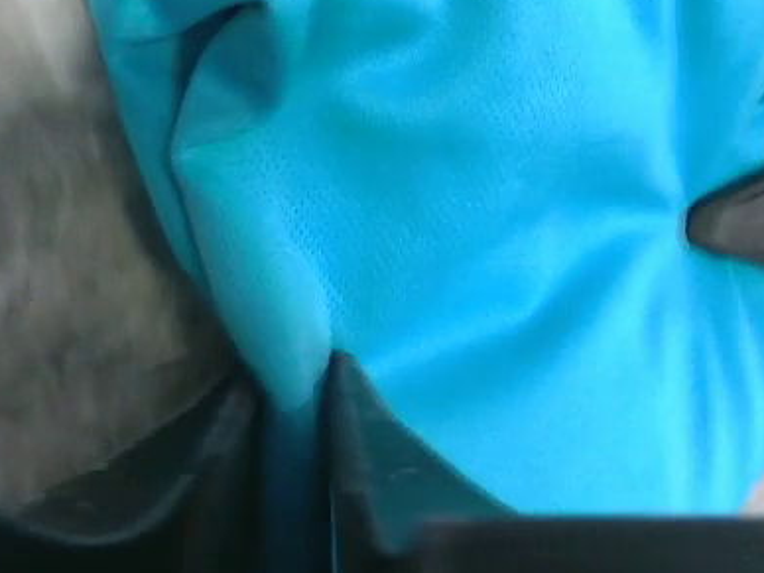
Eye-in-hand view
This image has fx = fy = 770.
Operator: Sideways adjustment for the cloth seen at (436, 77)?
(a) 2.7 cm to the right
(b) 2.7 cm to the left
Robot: a
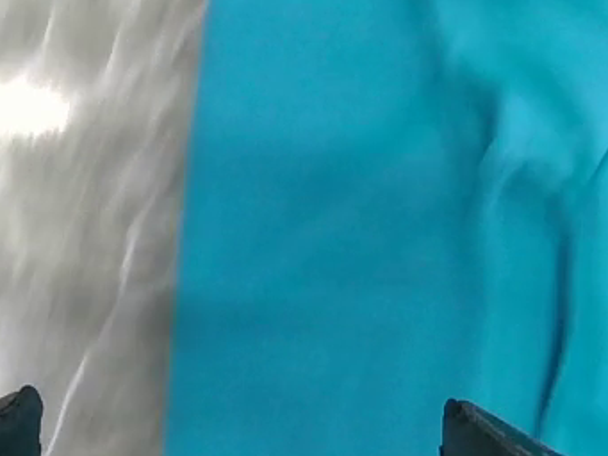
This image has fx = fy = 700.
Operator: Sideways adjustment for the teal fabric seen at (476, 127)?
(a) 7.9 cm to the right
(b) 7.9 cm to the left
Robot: a
